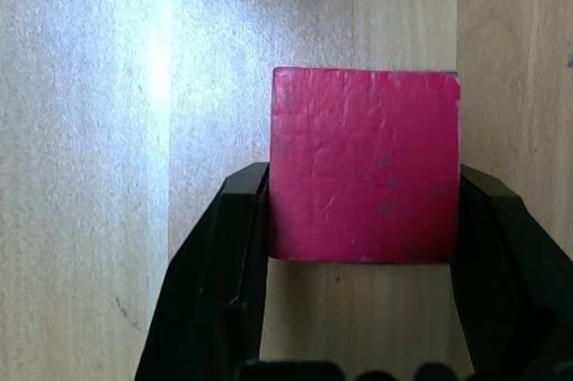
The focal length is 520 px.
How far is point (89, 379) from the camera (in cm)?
14.3
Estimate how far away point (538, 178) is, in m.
0.15
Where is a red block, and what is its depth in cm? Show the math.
Position in the image: (363, 164)
Edge pixels: (361, 263), (367, 70)
Size in the image = sqrt((367 - 361)^2 + (263 - 70)^2) = 193 px
Physical size: about 4.3 cm
Distance from the camera = focal length * physical size / size in the image = 520 * 4.3 / 193 = 11.6 cm
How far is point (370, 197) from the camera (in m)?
0.11
